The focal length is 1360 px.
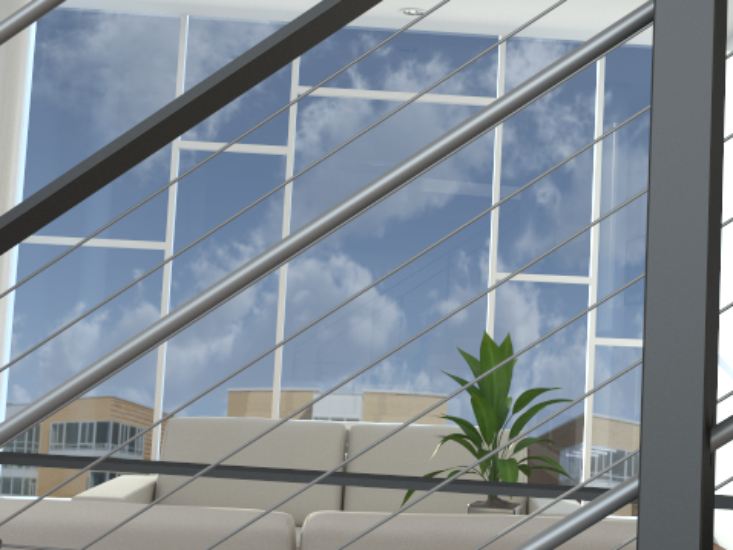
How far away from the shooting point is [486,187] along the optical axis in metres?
6.64

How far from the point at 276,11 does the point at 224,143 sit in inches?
26.9

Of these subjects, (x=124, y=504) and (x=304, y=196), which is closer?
(x=124, y=504)

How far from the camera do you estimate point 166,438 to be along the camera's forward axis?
15.9 feet

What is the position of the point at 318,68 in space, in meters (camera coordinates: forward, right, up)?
(6.67, -0.23, 1.01)

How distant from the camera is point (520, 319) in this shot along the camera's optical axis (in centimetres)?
660

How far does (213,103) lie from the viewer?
3.82ft

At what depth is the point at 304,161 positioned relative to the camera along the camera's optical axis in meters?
6.64

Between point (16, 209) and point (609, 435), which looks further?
point (609, 435)

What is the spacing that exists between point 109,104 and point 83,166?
5.64 metres

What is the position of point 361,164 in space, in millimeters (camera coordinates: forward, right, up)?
(6642, -24, 539)

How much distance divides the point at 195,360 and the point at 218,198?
783 millimetres

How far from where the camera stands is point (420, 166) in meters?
0.20

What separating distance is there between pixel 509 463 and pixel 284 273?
11.0 ft

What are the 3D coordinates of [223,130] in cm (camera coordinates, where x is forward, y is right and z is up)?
(665, -69, 70)

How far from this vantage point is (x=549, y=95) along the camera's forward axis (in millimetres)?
6661

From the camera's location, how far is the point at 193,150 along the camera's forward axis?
665 centimetres

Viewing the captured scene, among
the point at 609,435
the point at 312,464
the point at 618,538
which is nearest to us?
the point at 618,538

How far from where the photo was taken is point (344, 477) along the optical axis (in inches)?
47.1

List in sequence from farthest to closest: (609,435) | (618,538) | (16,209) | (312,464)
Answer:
(609,435), (312,464), (618,538), (16,209)

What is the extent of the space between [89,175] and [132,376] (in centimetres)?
552

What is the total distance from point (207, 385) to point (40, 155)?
136 centimetres

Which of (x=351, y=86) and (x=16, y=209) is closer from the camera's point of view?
(x=16, y=209)
